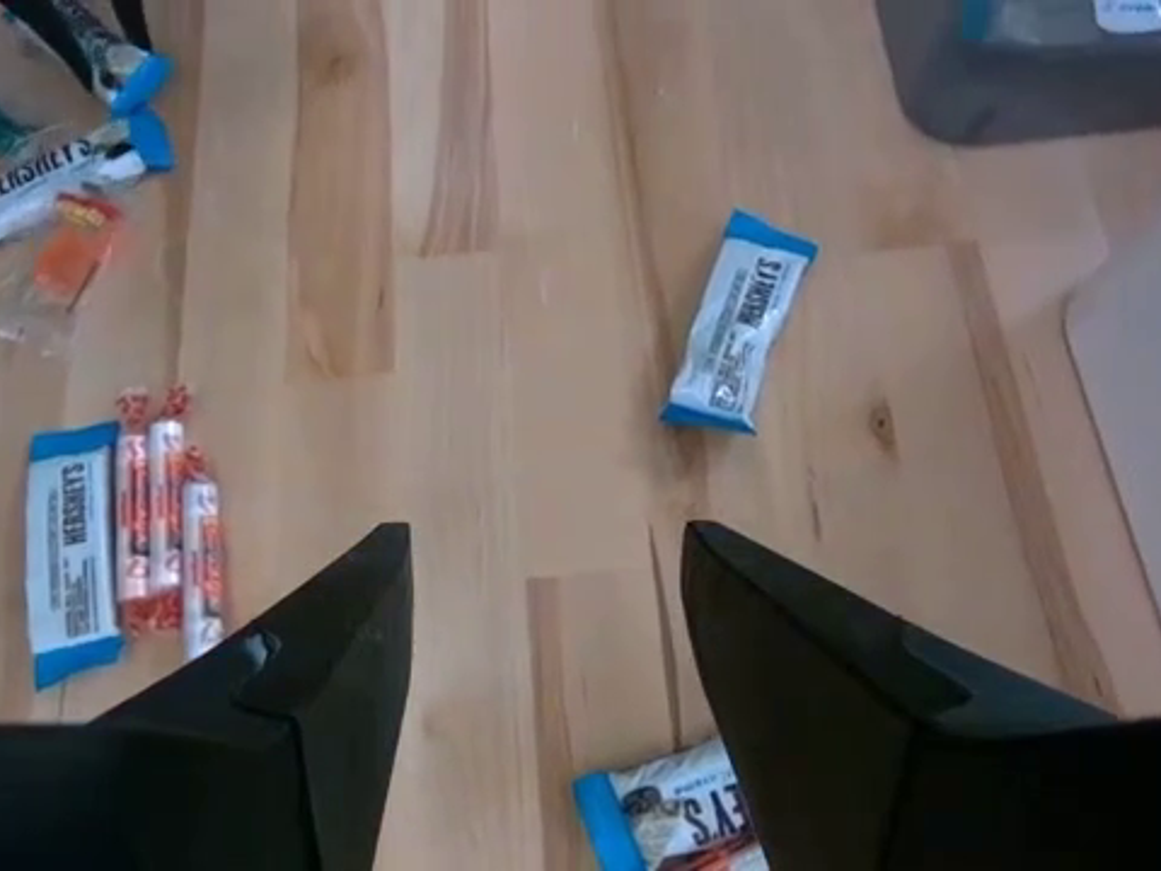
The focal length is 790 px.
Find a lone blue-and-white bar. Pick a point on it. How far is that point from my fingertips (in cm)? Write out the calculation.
Where the fingertips would meet: pixel (570, 565), depth ≈ 10.9 cm
Lone blue-and-white bar: pixel (736, 320), depth ≈ 27.4 cm
Forward = object depth - fingertip depth = 27.4 - 10.9 = 16.5 cm
Right of the fingertips ≈ 7.4 cm
Down from the fingertips ≈ -5.7 cm
Total distance = sqrt(forward^2 + right^2 + down^2) = sqrt(16.5^2 + 7.4^2 + (-5.7)^2) = 19.0 cm
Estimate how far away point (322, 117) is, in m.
0.336
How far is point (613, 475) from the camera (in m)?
0.276
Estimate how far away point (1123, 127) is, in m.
0.289
